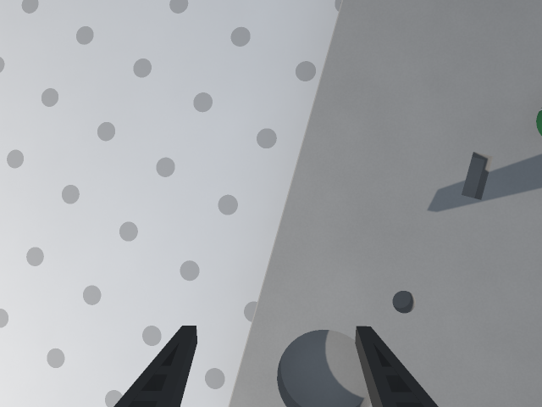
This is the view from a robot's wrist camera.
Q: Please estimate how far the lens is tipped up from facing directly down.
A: 9°
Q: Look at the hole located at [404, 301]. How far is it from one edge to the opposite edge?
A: 9 millimetres
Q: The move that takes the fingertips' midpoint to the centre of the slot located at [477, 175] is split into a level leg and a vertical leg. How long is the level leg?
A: 88 millimetres
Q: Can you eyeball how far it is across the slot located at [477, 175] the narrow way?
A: 7 millimetres
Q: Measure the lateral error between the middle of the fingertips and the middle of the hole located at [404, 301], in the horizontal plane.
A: 44 millimetres
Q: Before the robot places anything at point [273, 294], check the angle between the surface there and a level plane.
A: 0°
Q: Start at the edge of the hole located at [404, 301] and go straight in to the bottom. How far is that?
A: 10 millimetres
